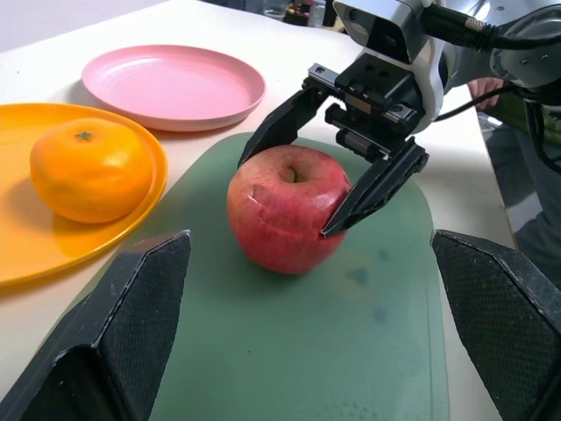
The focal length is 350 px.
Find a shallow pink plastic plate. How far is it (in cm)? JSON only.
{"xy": [173, 88], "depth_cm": 40.0}
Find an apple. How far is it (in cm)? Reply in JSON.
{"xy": [287, 190], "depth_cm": 18.6}
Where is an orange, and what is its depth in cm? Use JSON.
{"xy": [90, 164], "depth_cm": 21.0}
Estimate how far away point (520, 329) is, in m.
0.07
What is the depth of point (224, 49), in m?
0.54
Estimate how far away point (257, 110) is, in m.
0.40
